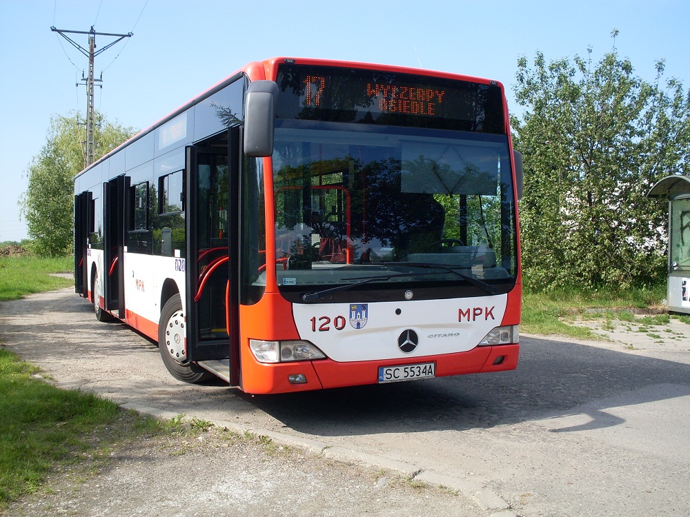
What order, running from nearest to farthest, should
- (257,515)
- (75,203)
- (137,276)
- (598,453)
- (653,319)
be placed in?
(257,515) → (598,453) → (137,276) → (653,319) → (75,203)

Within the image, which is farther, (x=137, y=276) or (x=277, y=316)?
(x=137, y=276)

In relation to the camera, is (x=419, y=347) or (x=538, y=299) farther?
(x=538, y=299)

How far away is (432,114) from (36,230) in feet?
150

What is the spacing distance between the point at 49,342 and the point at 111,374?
321cm

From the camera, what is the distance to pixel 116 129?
5747 cm

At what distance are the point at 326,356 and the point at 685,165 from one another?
570 inches

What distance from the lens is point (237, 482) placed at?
15.3 ft

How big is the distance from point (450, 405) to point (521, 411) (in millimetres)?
690

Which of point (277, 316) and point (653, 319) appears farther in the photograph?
point (653, 319)

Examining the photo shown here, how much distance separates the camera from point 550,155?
58.6 ft

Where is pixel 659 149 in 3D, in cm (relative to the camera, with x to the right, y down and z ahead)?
(770, -266, 1714)

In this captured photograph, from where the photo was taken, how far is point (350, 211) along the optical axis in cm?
581

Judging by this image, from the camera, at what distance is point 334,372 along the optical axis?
228 inches

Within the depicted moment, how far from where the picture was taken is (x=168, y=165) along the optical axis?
8297 millimetres

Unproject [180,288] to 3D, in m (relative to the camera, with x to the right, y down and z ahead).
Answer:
(-1.78, 0.33, 7.60)

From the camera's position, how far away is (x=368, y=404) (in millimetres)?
7039

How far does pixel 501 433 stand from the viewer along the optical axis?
234 inches

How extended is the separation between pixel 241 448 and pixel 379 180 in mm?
2452

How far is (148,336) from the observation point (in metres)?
9.34

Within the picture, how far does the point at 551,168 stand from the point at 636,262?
3.21m

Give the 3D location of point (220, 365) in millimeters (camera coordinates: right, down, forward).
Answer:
(-1234, 1056, 6945)

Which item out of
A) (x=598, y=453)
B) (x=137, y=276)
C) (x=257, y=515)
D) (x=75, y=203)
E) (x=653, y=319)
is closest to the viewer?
(x=257, y=515)
